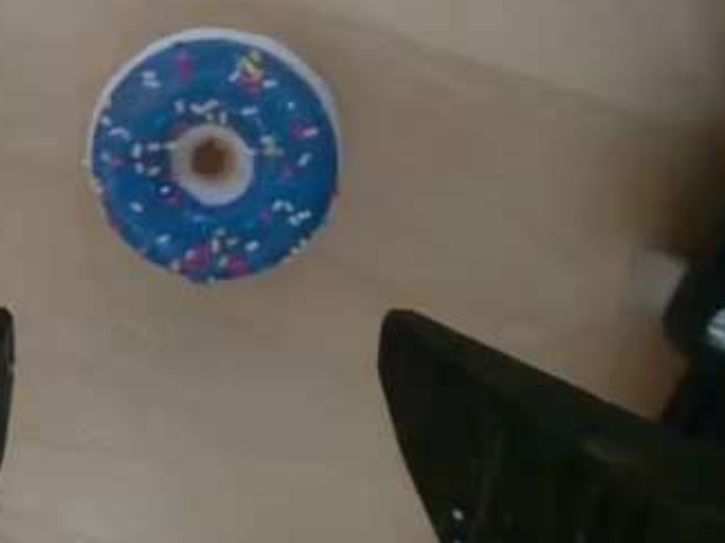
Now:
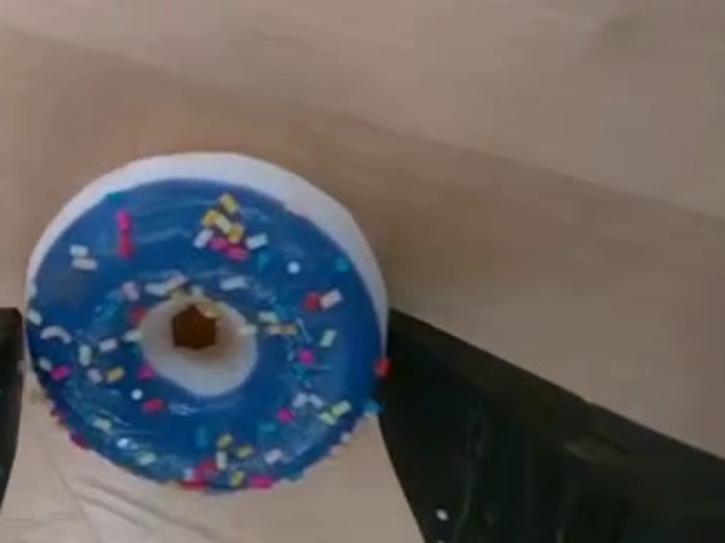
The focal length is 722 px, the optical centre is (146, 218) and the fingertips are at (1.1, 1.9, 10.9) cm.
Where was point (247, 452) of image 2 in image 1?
[234, 242]
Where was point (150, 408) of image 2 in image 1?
[171, 202]
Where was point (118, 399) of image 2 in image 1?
[151, 191]
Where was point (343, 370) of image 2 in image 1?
[311, 184]
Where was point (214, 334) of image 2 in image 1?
[223, 161]
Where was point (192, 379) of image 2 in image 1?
[201, 191]
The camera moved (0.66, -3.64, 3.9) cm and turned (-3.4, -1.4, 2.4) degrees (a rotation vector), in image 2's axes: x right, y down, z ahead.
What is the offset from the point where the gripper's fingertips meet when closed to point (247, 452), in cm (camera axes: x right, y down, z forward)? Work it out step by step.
In image 1: (234, 242)
Lens distortion: small
With the camera's turn undone = (234, 242) rotated by (3.4, 1.4, -2.4) degrees = (252, 195)
Parallax in y = 195 - 452 = -257 px
Pixels from centre = 195 - 218 = -23 px
Depth = (focal length × move down - pixels from centre × move ahead) / parallax = (722 × (-3.64) - (-23) × 3.9) / (-257) = (-2628.08 - (-89.7)) / (-257) = -2538.38 / (-257) = 9.9 cm
Right of the camera = (x - centre x) × depth / focal length = (247 - 146) × 9.9 / 722 = 1.4 cm
Down from the camera = (y - centre y) × depth / focal length = (452 - 218) × 9.9 / 722 = 3.2 cm
From the fingertips = (right, down, depth) - fingertips = (1.4, 3.2, 9.9) - (1.1, 1.9, 10.9) = (0.3, 1.3, -1.0) cm
Between the fingers? yes
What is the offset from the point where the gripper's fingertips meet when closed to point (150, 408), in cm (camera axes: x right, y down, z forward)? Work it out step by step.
In image 1: (171, 202)
Lens distortion: small
With the camera's turn undone = (171, 202) rotated by (3.4, 1.4, -2.4) degrees = (187, 158)
Parallax in y = 158 - 408 = -250 px
Pixels from centre = 158 - 218 = -60 px
Depth = (focal length × move down - pixels from centre × move ahead) / parallax = (722 × (-3.64) - (-60) × 3.9) / (-250) = (-2628.08 - (-234)) / (-250) = -2394.08 / (-250) = 9.6 cm
Right of the camera = (x - centre x) × depth / focal length = (150 - 146) × 9.6 / 722 = 0.1 cm
Down from the camera = (y - centre y) × depth / focal length = (408 - 218) × 9.6 / 722 = 2.5 cm
From the fingertips = (right, down, depth) - fingertips = (0.1, 2.5, 9.6) - (1.1, 1.9, 10.9) = (-1.0, 0.6, -1.3) cm
Between the fingers? yes
